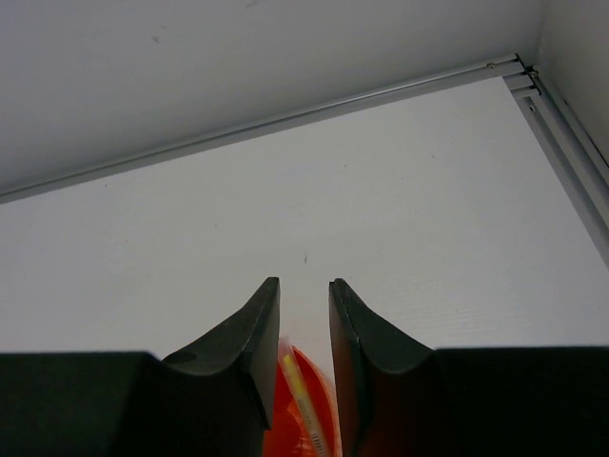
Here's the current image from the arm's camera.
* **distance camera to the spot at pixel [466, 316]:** 333 mm
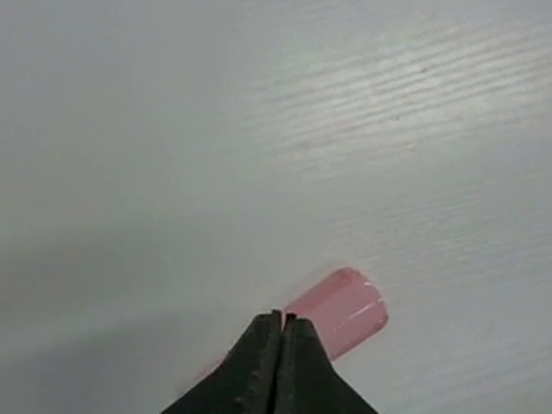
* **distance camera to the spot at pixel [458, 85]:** 258 mm
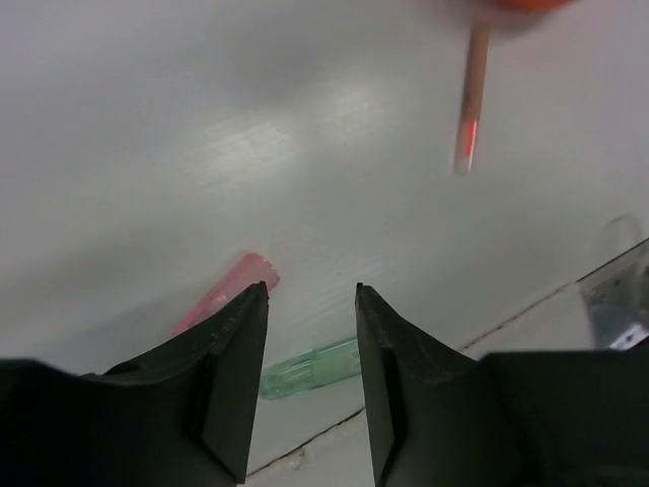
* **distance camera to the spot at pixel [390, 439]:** 74 mm
